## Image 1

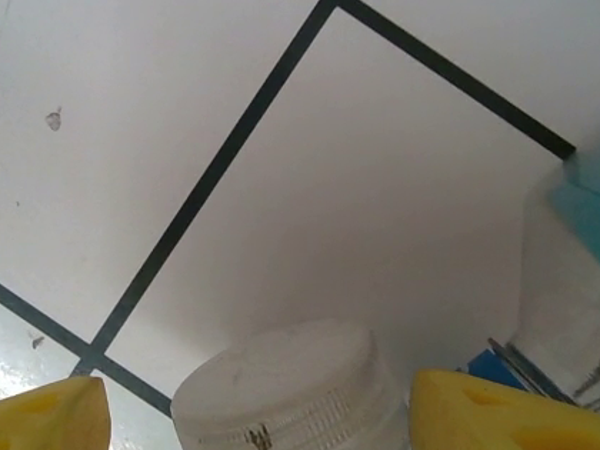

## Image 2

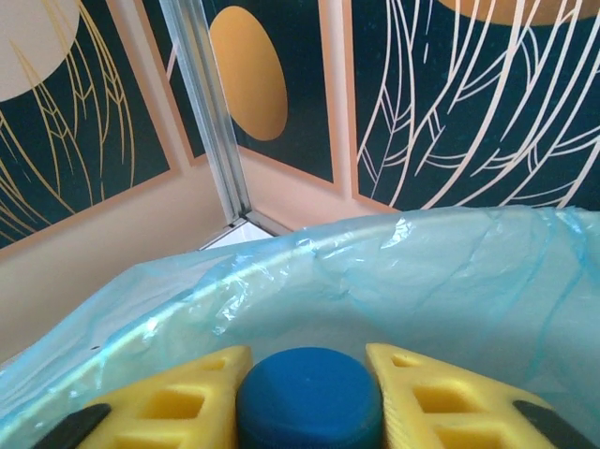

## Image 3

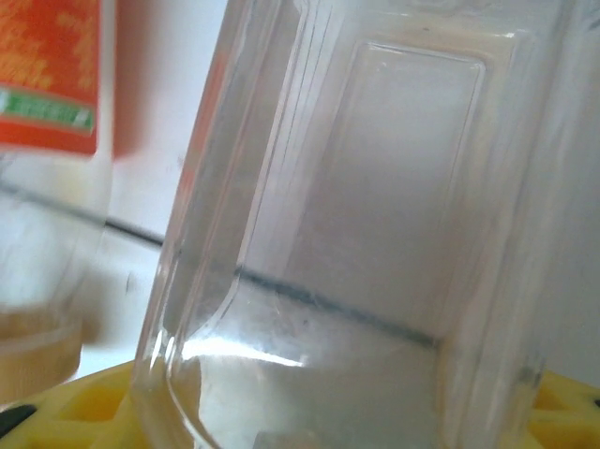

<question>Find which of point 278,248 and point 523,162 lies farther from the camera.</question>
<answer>Point 278,248.</answer>
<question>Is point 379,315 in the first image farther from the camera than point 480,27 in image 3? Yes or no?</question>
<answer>Yes.</answer>
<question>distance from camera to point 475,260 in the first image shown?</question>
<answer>Around 132mm.</answer>
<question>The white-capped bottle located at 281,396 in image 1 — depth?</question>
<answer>Around 90mm.</answer>
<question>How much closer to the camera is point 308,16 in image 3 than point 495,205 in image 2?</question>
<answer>218mm.</answer>
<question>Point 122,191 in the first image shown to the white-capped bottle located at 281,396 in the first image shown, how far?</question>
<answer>Around 62mm.</answer>
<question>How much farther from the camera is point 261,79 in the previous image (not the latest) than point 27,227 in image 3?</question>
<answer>332mm.</answer>
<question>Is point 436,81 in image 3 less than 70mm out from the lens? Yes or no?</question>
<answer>No.</answer>
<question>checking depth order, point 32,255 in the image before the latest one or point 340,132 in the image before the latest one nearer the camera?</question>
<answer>Point 340,132 in the image before the latest one.</answer>
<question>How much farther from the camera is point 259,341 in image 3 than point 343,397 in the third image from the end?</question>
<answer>25mm.</answer>
